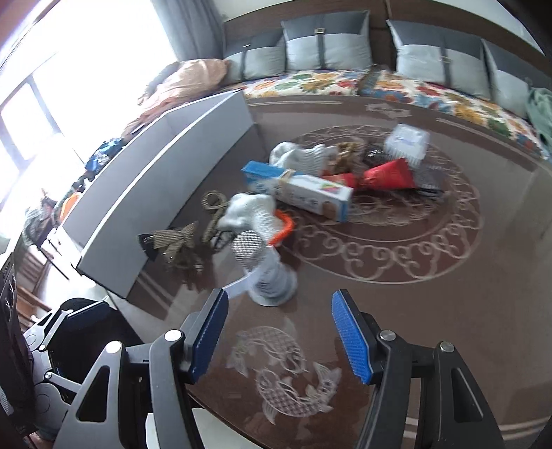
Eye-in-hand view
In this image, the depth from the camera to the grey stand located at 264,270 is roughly 18 cm.
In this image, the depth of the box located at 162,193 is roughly 32 cm.
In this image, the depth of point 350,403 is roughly 13 cm.
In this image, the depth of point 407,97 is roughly 62 cm.
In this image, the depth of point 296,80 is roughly 101 cm.
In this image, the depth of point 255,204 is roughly 24 cm.
